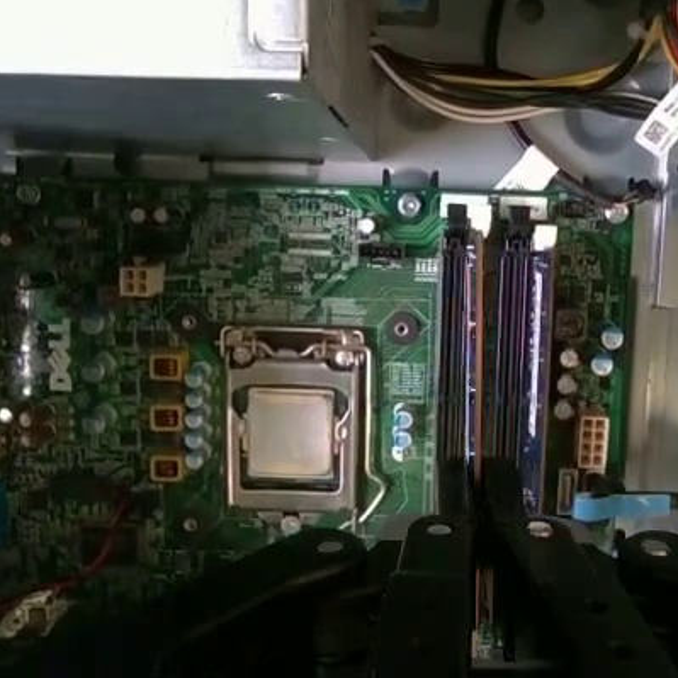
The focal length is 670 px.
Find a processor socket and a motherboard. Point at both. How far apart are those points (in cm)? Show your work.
Processor socket: at (298, 379), depth ≈ 23.5 cm
Motherboard: at (189, 372), depth ≈ 23.1 cm
Difference across the image ≈ 3.7 cm
Depth difference = 23.5 - 23.1 = 0.4 cm
Total distance = √(difference across the image² + depth difference²) = √(3.7² + 0.4²) = 3.7 cm
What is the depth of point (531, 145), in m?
0.234
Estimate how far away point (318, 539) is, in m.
0.109
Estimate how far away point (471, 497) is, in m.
0.141
